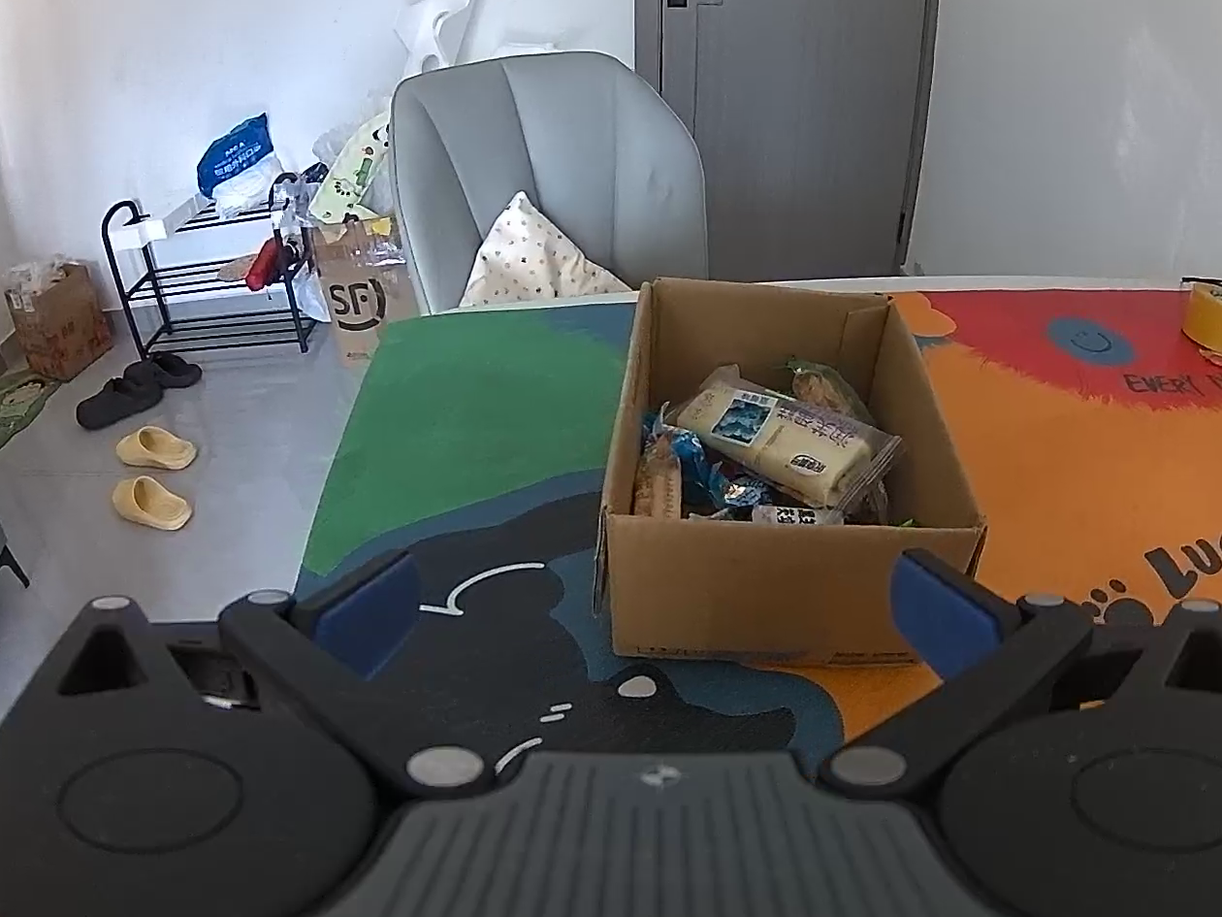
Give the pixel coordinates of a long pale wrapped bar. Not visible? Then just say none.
<779, 441>
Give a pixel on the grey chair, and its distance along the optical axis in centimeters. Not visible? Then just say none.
<561, 171>, 99 centimeters
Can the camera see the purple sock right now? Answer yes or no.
No.
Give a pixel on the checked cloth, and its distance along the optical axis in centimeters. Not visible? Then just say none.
none
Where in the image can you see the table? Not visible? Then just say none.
<473, 413>
